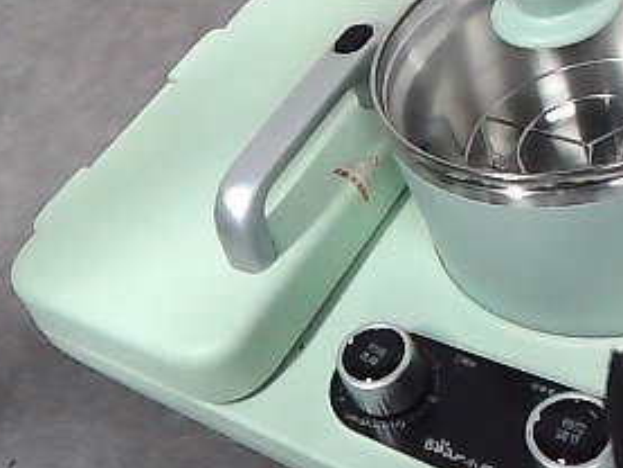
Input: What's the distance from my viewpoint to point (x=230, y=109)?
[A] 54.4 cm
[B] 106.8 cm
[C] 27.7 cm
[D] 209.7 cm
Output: A
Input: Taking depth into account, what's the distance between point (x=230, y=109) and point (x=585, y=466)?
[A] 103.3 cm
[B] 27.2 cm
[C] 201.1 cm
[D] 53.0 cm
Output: B
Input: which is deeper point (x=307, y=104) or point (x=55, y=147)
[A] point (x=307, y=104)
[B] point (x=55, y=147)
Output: B
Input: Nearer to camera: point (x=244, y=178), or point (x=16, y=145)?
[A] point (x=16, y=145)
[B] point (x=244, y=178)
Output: B
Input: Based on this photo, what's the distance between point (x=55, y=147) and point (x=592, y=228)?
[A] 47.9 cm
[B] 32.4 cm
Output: A
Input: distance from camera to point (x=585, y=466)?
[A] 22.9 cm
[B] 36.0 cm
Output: B
